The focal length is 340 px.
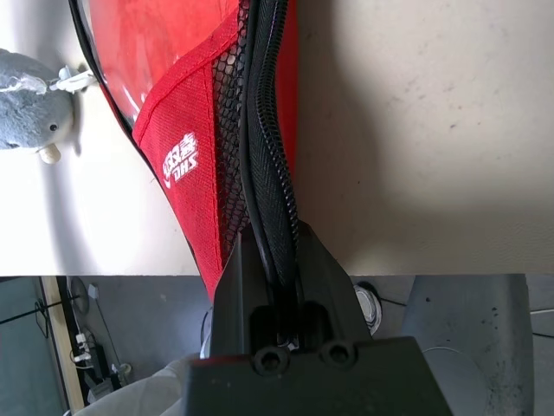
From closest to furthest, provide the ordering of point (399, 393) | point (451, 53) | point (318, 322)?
point (399, 393), point (318, 322), point (451, 53)

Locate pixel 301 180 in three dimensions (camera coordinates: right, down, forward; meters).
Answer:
(0.014, -0.013, 0.161)

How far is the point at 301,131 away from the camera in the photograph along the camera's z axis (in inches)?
6.21

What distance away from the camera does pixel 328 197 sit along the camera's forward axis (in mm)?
153

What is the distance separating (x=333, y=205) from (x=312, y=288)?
2.75 inches

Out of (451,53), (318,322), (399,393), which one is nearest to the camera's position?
(399,393)

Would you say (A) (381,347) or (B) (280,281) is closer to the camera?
(A) (381,347)

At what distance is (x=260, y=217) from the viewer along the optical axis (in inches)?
3.68

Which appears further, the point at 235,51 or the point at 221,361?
the point at 235,51

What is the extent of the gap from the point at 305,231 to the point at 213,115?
0.055 meters

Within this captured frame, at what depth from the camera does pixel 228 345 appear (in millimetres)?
73

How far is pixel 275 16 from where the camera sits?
0.098m

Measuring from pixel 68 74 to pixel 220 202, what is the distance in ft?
0.715

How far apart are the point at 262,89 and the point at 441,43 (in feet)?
0.226

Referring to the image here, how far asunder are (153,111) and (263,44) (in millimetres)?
75

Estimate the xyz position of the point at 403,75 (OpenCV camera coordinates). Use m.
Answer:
(0.049, -0.049, 0.126)

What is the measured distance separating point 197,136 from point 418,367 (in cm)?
10.5

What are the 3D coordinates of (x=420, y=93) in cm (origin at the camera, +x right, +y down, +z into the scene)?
(5.4, -4.2, 12.3)

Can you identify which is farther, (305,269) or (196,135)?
(196,135)

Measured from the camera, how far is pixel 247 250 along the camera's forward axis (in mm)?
100

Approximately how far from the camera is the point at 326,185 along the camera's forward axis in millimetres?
152

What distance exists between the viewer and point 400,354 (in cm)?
6.4

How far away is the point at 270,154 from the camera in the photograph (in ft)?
0.304
